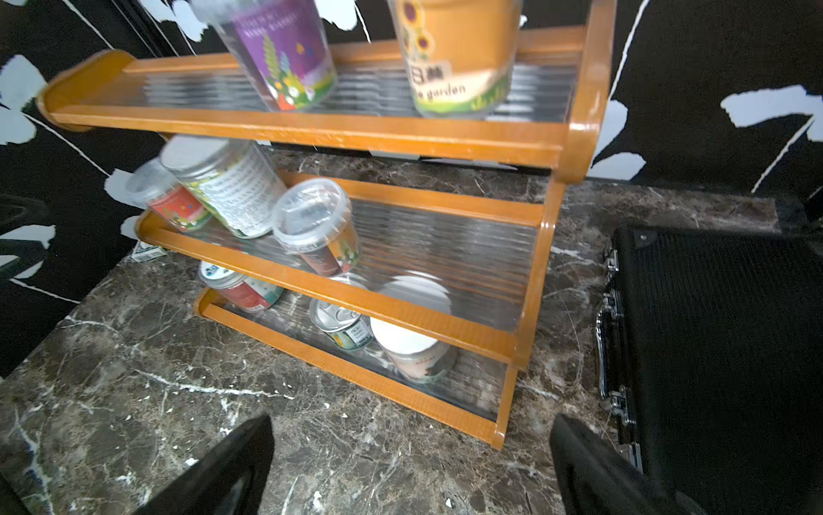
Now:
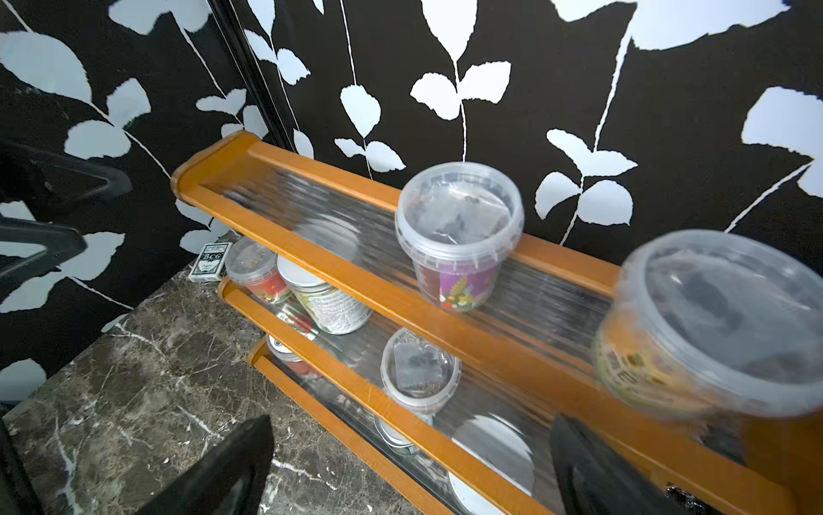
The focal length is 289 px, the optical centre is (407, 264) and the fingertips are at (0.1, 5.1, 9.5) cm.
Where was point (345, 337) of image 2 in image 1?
[261, 239]
